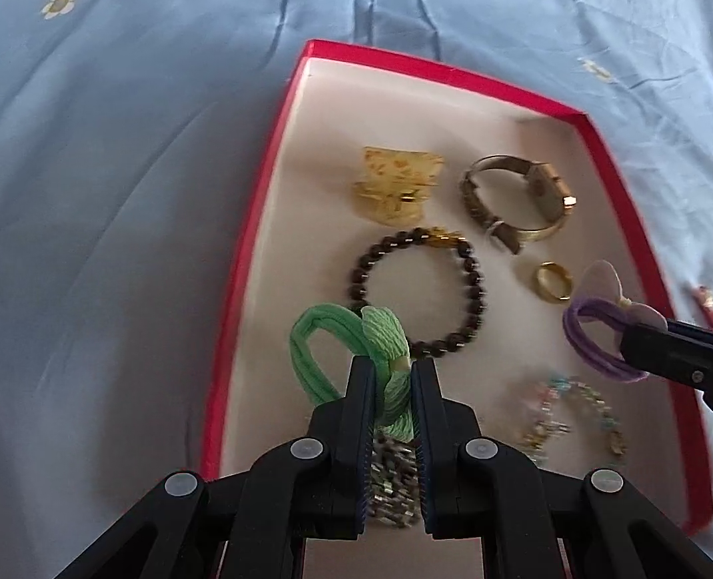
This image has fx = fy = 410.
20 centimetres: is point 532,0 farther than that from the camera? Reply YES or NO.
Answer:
YES
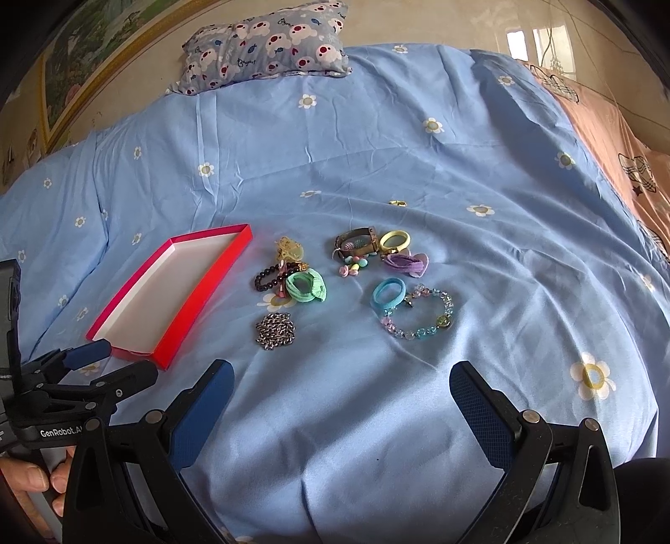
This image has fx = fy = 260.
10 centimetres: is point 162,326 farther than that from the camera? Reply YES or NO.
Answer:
YES
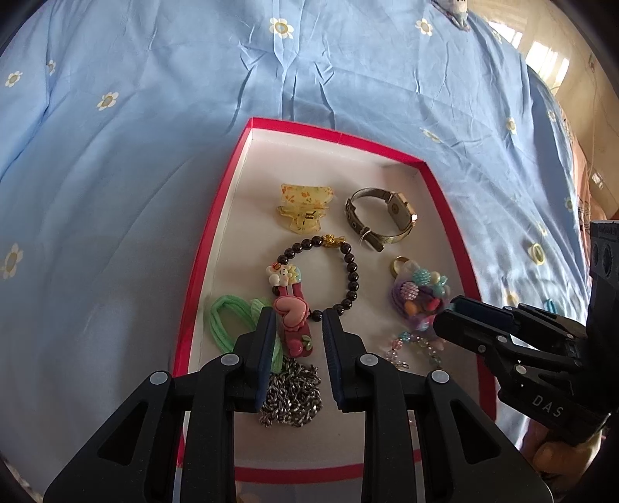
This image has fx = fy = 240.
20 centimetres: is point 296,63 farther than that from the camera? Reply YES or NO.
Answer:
YES
